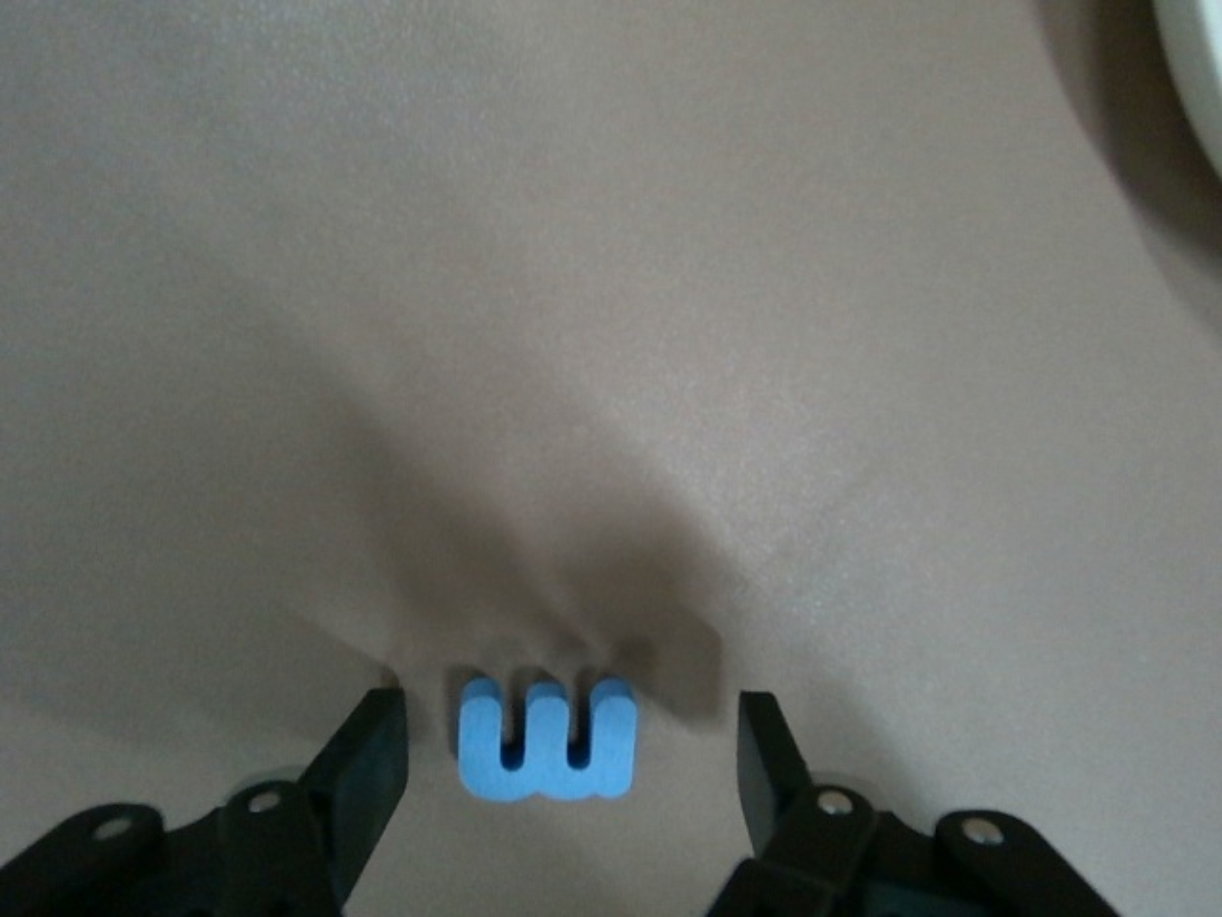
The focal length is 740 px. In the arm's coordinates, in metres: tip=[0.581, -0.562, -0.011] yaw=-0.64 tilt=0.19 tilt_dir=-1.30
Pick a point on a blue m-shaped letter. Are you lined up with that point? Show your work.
Blue m-shaped letter: at (541, 763)
Going straight down, the gripper lands at: (570, 746)
Error right in the image ≈ -0.007 m
Error up in the image ≈ 0.005 m (measured in the arm's xy plane; from this camera angle, the point appears below the landing spot)
Image right, in the arm's axes = (cos(yaw), sin(yaw)) = (cos(-0.64), sin(-0.64)) = (0.802, -0.597)
Image up, in the arm's axes = (-sin(yaw), cos(yaw)) = (0.597, 0.802)
Move = error right * image right + error up * image up = -0.007 * (0.802, -0.597) + 0.005 * (0.597, 0.802) = (-0.003, 0.008) m
New position = tip + move = (0.581, -0.562) + (-0.003, 0.008) = (0.578, -0.554) m
Length of the move = sqrt((-0.003)^2 + 0.008^2) = 0.009 m
Lined up (within 0.02 m)? 0.009 < 0.02, so yes
